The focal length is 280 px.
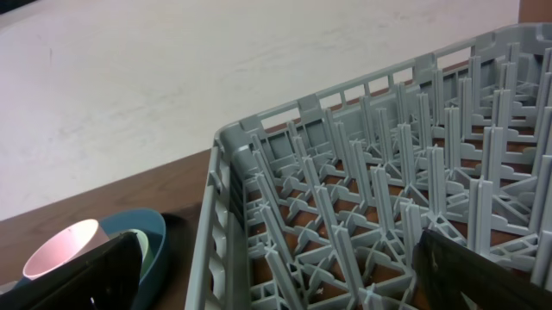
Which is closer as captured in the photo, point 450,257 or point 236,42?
point 450,257

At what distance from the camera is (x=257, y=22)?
0.523 m

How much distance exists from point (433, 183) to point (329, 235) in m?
0.112

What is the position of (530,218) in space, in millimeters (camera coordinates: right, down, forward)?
(218, 55, 235)

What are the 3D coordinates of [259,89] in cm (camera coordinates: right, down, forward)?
(-2.9, -13.2, 57.8)

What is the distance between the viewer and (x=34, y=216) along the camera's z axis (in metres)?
0.637

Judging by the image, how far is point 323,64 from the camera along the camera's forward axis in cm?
56.2

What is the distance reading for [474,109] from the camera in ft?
1.269

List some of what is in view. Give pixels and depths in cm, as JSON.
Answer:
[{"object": "grey rack", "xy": [258, 137], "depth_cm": 43.8}]

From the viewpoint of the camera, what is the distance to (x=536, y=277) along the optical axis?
0.661 feet

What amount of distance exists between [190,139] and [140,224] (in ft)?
0.855

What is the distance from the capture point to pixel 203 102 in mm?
583

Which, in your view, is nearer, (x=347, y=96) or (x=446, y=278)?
(x=446, y=278)

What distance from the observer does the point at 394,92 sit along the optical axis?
411 millimetres

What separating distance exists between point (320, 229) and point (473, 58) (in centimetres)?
30.9

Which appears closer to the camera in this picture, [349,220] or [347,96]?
[349,220]

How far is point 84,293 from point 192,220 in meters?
0.370

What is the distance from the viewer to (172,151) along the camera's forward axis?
0.629 meters
